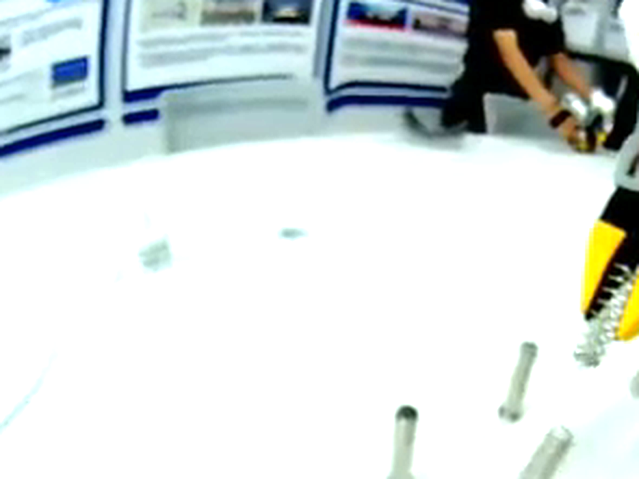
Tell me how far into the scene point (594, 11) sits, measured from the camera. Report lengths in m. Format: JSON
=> {"estimate_m": 2.203}
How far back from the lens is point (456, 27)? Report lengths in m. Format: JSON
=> {"estimate_m": 2.518}
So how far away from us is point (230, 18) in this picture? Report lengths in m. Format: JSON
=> {"estimate_m": 1.971}
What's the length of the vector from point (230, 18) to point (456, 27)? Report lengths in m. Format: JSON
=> {"estimate_m": 1.343}
